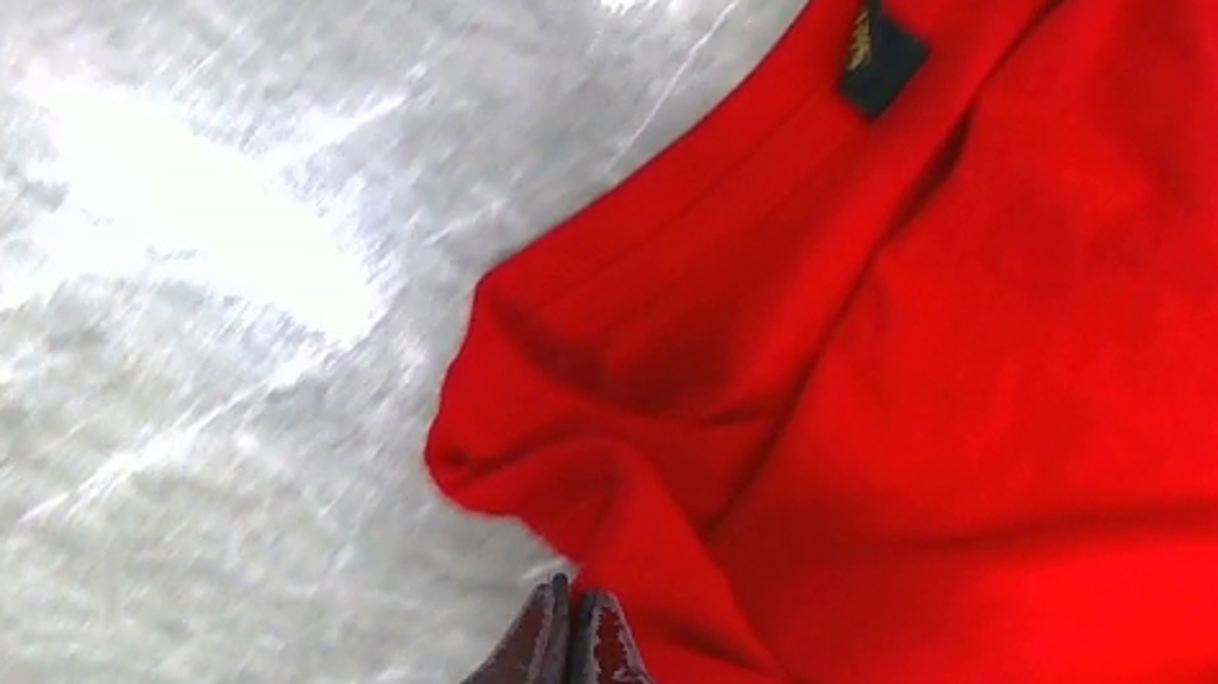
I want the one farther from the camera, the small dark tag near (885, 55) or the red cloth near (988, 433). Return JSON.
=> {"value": "red cloth"}
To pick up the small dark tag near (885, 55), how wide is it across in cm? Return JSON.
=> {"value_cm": 1.3}
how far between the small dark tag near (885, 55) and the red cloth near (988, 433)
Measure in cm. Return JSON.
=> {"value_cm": 8.1}
